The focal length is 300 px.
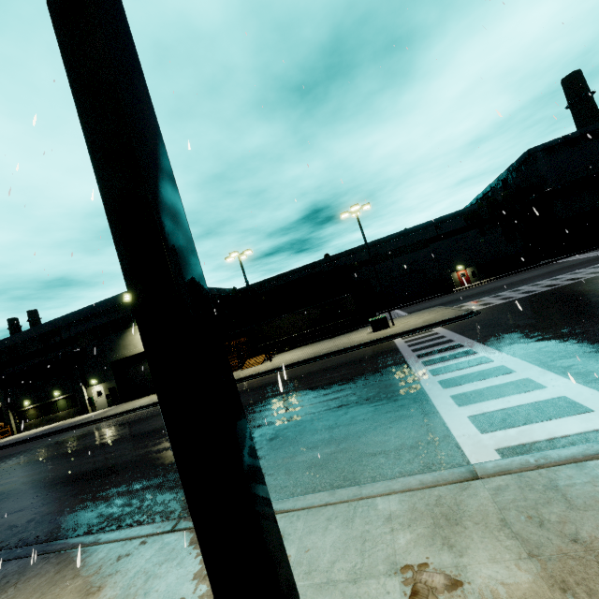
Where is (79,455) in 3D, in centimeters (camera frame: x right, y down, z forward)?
(-1067, 754, 1450)

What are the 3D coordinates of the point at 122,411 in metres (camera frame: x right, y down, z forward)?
(-14.21, 8.96, 24.00)

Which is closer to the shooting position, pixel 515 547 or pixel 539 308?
pixel 515 547

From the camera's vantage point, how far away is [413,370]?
36.3 ft

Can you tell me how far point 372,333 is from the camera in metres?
23.0

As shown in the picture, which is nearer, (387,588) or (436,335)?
(387,588)

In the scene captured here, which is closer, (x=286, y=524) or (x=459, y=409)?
(x=286, y=524)

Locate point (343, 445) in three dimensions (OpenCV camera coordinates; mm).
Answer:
(998, 3360, 6871)

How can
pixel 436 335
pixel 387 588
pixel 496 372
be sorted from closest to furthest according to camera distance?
pixel 387 588 < pixel 496 372 < pixel 436 335

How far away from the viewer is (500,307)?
60.4ft

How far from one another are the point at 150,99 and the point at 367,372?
42.4 feet

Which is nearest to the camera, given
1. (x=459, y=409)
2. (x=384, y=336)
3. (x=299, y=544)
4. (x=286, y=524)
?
(x=299, y=544)

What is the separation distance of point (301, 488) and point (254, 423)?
5349 millimetres

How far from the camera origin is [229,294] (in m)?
48.4

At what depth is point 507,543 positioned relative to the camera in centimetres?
305

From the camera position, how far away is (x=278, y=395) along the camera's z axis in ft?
45.3

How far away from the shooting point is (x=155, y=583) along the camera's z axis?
4.04 metres

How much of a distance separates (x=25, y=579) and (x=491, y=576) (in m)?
7.18

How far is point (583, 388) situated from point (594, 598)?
5.04 metres

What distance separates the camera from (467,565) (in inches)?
116

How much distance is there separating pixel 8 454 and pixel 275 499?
27.9 meters

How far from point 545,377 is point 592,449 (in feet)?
12.2

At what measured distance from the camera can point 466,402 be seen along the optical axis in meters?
7.07
